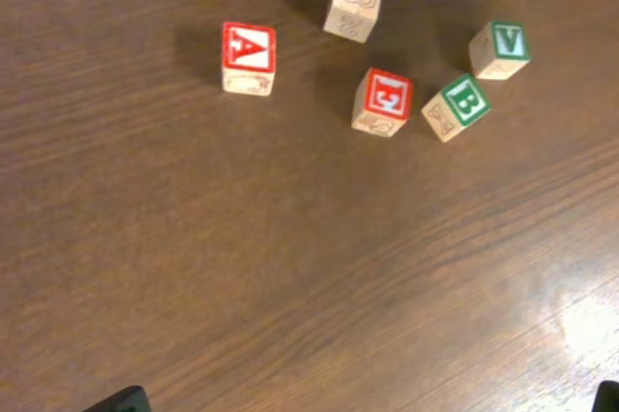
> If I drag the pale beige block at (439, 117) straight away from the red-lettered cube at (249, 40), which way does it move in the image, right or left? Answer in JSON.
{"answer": "right"}
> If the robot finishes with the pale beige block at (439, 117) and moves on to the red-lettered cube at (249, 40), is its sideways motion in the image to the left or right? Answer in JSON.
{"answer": "left"}
